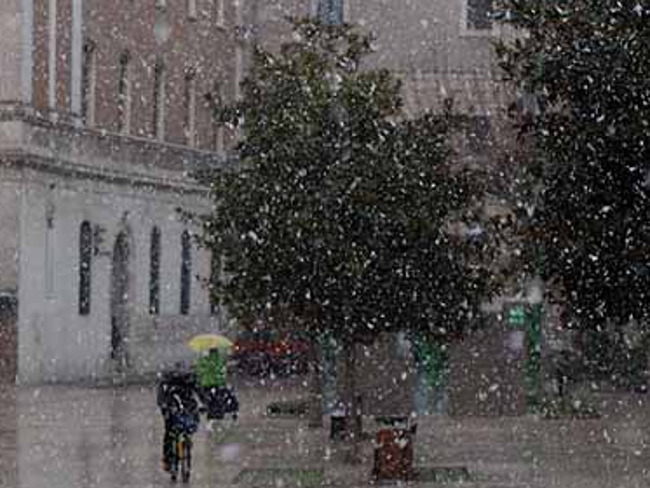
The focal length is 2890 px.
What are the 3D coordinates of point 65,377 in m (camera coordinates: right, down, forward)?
(-6.89, 3.54, 76.39)

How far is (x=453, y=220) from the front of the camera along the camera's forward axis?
43482 millimetres

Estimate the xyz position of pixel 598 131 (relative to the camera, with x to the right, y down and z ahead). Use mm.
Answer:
(2503, -1029, 26544)

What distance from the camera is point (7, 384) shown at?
238ft

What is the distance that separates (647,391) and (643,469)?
2828 cm

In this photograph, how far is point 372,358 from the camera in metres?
56.5

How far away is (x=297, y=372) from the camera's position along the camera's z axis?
77.2m

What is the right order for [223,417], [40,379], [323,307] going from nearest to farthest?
[323,307], [223,417], [40,379]

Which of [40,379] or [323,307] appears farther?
[40,379]

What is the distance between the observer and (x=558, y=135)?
26718 millimetres

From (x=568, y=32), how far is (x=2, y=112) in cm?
4795

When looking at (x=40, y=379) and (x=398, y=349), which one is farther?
(x=40, y=379)

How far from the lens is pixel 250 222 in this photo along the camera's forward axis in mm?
43556

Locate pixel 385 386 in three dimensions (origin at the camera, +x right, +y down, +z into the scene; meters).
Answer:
(1.12, 2.62, 53.18)

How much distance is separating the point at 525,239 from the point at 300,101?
654 inches

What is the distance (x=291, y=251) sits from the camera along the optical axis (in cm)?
4251

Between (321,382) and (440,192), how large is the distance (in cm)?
695

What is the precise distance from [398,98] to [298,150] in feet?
5.90

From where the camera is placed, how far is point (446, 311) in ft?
139

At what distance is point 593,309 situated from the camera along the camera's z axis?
2769 centimetres

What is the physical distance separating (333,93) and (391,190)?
96.1 inches

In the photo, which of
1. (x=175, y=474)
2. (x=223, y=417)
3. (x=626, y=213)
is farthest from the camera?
(x=223, y=417)

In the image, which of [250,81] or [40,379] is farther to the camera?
[40,379]
